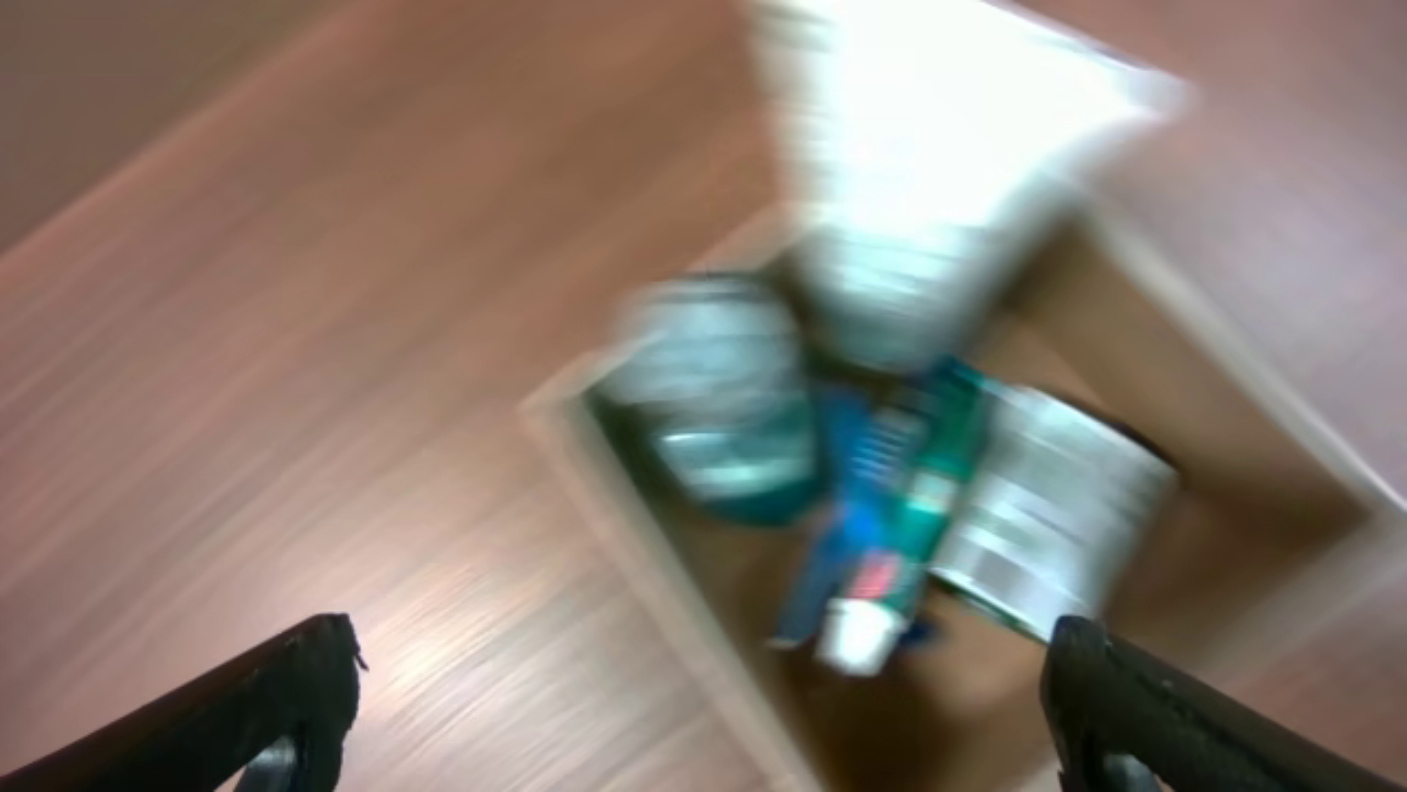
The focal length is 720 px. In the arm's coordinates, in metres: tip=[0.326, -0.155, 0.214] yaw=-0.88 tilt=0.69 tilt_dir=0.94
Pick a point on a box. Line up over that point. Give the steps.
Box: pixel (931, 727)
Going straight down, the gripper lands at: (804, 580)
Offset right in the image ≈ 0.050 m
Offset up in the image ≈ -0.058 m
Image right, in the arm's axes = (cos(yaw), sin(yaw)) = (cos(-0.88), sin(-0.88)) = (0.637, -0.771)
Image up, in the arm's axes = (-sin(yaw), cos(yaw)) = (0.771, 0.637)
Move = offset right · image right + offset up · image up = 0.050 · (0.637, -0.771) + (-0.058) · (0.771, 0.637) = (-0.013, -0.075) m
New position = tip + move = (0.326, -0.155) + (-0.013, -0.075) = (0.313, -0.230) m
Distance to move = √((-0.013)² + (-0.075)²) = 0.076 m
Lined up already (within 0.02 m)? 0.076 ≥ 0.02, so no
